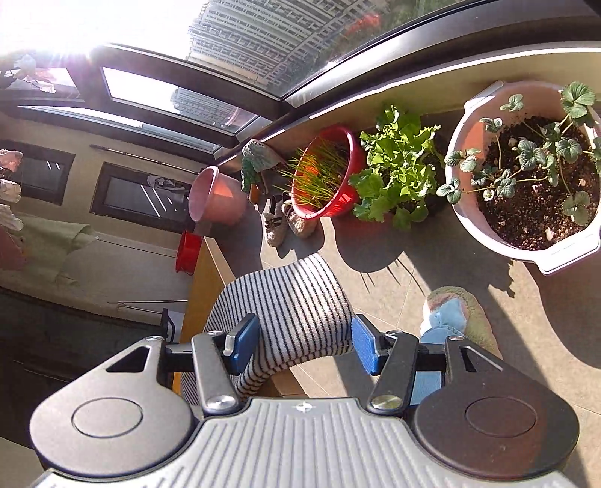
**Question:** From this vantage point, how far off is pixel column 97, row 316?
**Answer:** 1.873m.

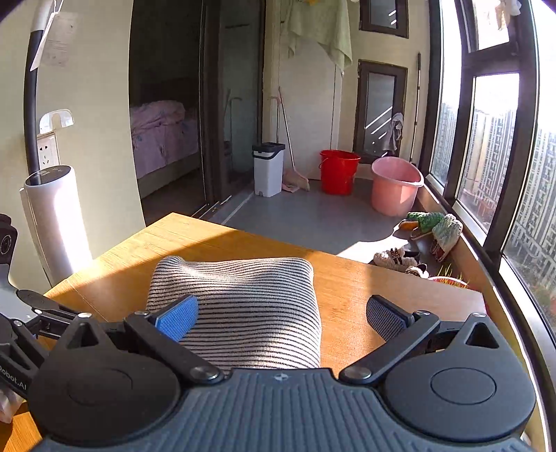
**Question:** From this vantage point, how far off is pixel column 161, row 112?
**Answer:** 1.621m.

